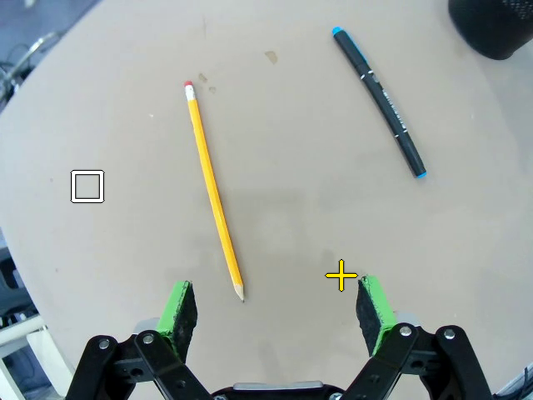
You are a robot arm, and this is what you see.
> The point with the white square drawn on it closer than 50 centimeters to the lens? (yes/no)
Yes
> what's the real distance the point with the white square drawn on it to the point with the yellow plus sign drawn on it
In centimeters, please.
Around 23.7 centimeters
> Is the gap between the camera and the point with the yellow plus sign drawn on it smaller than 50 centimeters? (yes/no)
Yes
